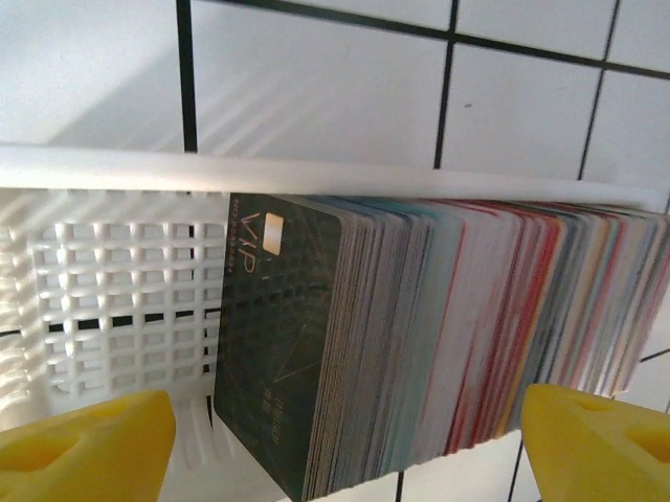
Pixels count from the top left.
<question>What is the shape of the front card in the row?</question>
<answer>Rectangular with rounded corners</answer>
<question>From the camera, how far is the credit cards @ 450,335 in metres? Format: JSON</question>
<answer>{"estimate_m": 0.124}</answer>
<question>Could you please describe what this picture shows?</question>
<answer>The picture shows a white lattice basket holding a tightly packed row of cards in various colours, set on white tiles with dark grout lines, with two yellow gripper tips at the lower edge.</answer>
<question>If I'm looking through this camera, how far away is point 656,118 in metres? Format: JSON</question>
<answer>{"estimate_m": 0.235}</answer>
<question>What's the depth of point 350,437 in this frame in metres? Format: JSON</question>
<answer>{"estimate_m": 0.116}</answer>
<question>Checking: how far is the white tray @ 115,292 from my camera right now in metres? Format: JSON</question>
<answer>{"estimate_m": 0.129}</answer>
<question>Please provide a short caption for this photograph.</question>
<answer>A row of plastic cards stands in a white basket on a tiled surface.</answer>
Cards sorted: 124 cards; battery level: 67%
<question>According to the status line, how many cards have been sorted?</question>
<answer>A total of 124 cards have been sorted.</answer>
